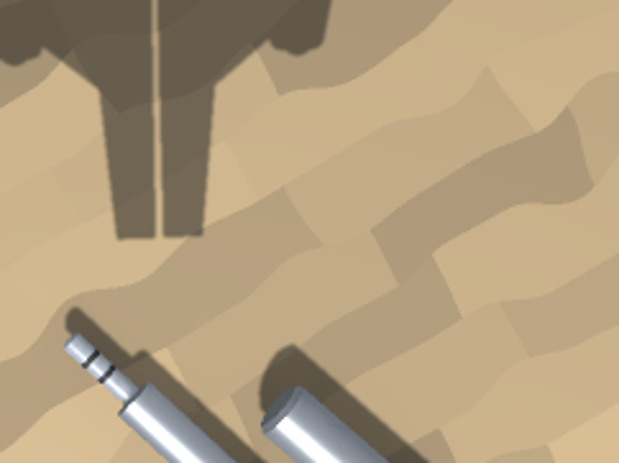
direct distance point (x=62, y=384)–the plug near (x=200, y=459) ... 0.026 metres
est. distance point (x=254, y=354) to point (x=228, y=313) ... 0.008 metres
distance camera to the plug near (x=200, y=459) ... 0.176 metres
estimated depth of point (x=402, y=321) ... 0.188 metres
